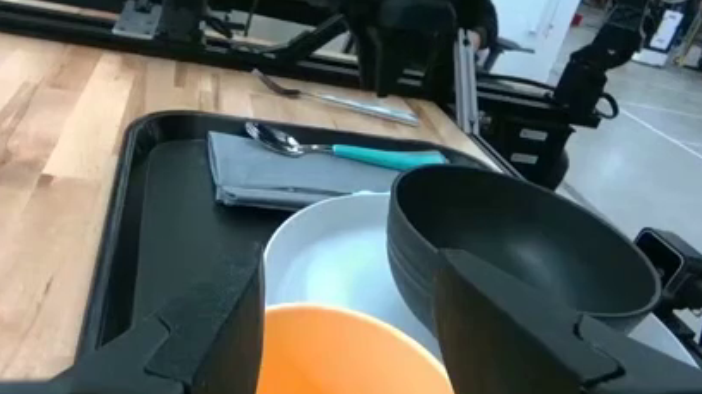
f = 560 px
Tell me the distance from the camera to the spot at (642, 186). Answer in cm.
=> about 321.0 cm
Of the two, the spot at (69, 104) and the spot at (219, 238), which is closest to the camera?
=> the spot at (219, 238)
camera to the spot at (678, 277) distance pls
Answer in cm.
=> about 42.4 cm
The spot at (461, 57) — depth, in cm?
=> about 78.2 cm
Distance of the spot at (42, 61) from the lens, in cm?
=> about 58.7 cm
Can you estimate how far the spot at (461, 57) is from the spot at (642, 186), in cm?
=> about 282.6 cm
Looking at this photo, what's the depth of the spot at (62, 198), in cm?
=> about 38.1 cm
